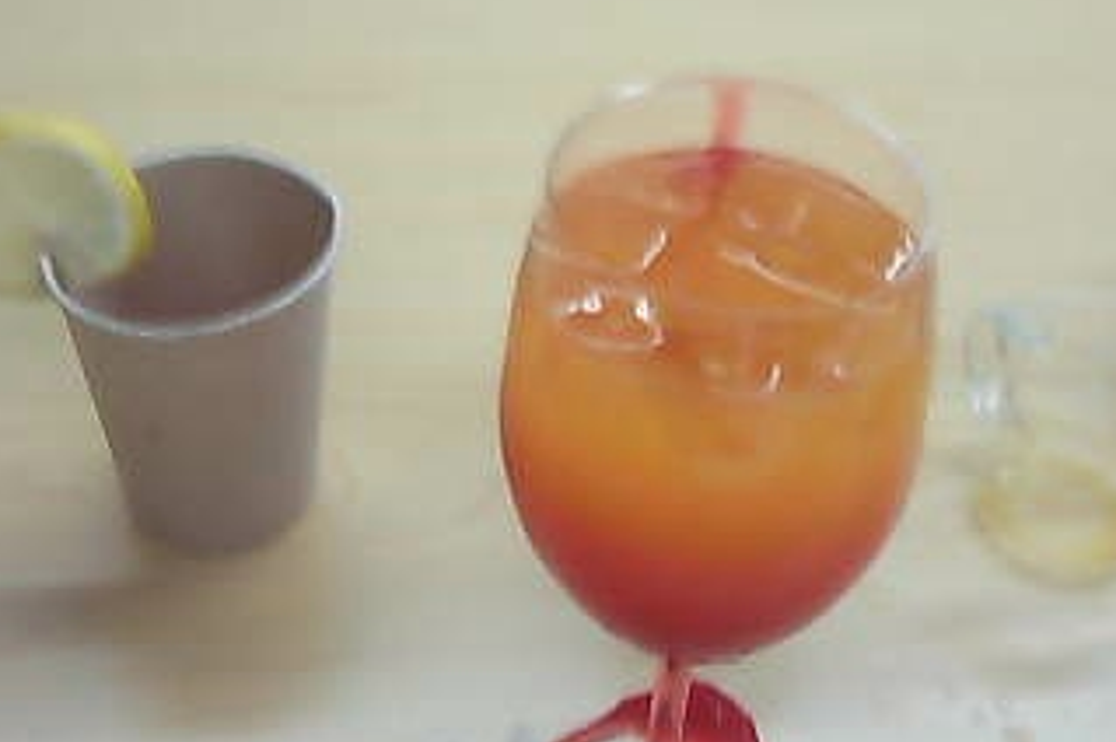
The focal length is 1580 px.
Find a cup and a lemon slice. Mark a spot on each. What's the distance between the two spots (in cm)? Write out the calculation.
Cup: pixel (194, 344), depth ≈ 38.7 cm
Lemon slice: pixel (22, 187), depth ≈ 39.8 cm
Difference across the image ≈ 6.0 cm
Depth difference = 39.8 − 38.7 = 1.1 cm
Distance = √(difference across the image² + depth difference²) = √(6.0² + 1.1²) = 6.1 cm
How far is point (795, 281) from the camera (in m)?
0.26
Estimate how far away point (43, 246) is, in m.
0.41
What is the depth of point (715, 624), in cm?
27.5
